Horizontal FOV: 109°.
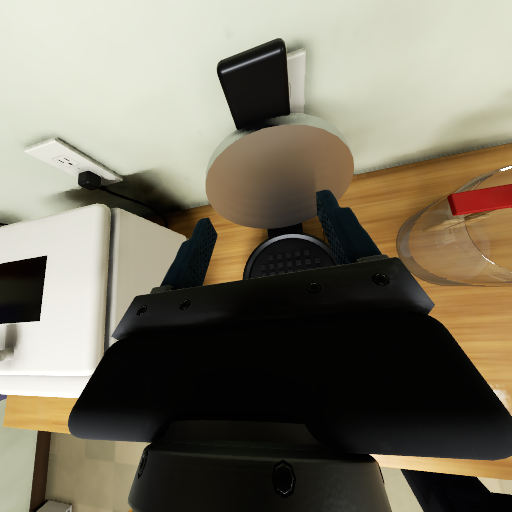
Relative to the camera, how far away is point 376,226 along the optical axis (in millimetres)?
427

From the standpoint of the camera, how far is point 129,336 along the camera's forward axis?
0.070 metres

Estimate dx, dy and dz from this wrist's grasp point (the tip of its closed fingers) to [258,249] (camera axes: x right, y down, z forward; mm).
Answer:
(1, 19, 257)

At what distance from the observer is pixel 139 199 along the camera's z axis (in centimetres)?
48.6

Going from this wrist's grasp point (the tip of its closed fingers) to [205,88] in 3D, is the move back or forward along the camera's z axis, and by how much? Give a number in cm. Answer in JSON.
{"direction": "forward", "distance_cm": 8.6}

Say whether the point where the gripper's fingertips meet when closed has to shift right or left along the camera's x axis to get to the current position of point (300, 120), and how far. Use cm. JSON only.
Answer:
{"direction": "right", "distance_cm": 4.1}

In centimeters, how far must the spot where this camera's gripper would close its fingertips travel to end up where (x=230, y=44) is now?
20.5

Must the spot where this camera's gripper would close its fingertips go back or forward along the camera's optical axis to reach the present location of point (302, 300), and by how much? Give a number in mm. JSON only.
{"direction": "back", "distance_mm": 91}

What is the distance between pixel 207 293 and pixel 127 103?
0.322 m

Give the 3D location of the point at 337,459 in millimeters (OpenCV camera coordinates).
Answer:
(16, 39, 35)

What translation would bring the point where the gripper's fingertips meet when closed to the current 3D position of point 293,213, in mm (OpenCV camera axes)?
(65, -46, 187)

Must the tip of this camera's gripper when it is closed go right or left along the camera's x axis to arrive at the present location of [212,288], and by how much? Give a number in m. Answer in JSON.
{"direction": "left", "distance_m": 0.023}

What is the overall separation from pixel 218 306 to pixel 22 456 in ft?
9.011

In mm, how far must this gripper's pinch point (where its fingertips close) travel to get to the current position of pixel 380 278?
108

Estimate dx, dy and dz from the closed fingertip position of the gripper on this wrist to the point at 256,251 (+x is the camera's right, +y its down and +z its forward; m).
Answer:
(-0.004, 0.024, 0.257)

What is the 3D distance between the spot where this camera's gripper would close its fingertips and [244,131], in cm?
10.9

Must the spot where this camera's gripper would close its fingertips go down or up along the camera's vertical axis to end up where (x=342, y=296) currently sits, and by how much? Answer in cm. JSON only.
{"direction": "down", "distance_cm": 4.7}

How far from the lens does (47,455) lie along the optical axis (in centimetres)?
154.0

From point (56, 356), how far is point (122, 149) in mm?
329

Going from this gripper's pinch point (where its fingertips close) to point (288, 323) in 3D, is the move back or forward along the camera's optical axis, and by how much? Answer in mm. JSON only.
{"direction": "back", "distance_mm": 93}
